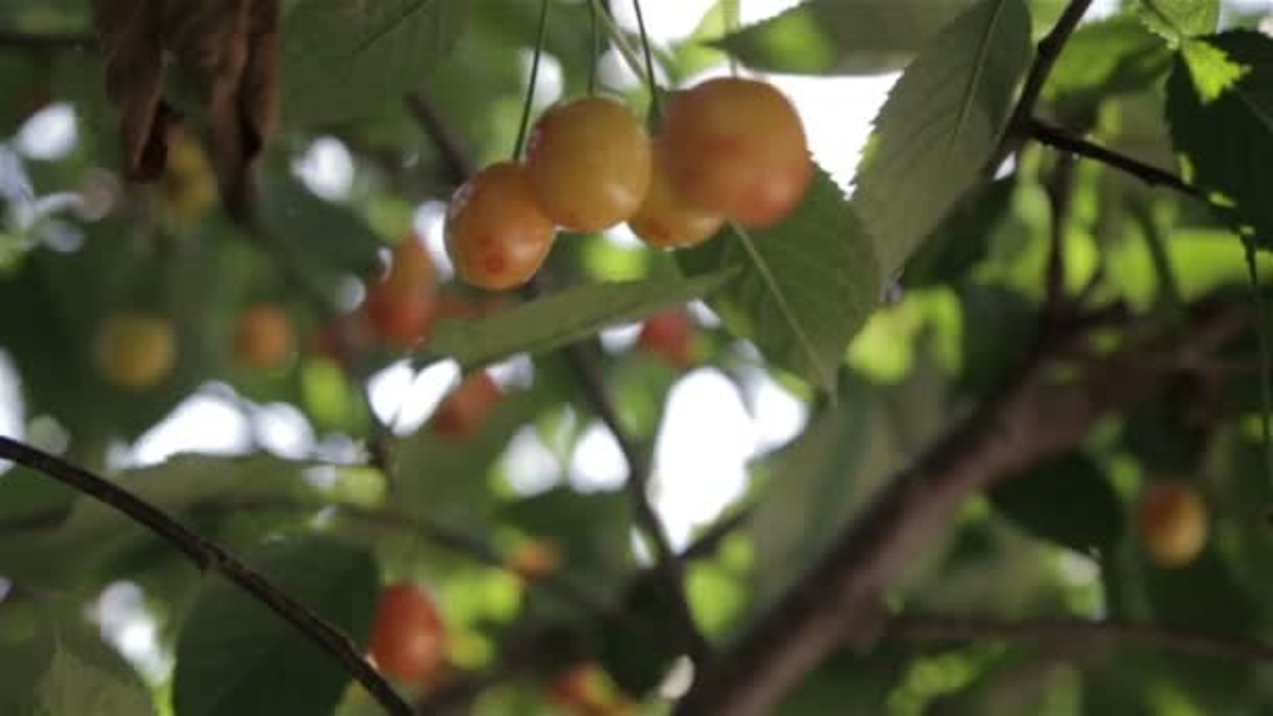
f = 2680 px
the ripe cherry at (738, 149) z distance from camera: 14.1 inches
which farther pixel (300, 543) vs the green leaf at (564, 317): Pixel (300, 543)
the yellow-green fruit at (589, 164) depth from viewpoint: 14.5 inches
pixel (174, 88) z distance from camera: 15.1 inches
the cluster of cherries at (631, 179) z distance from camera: 14.6 inches
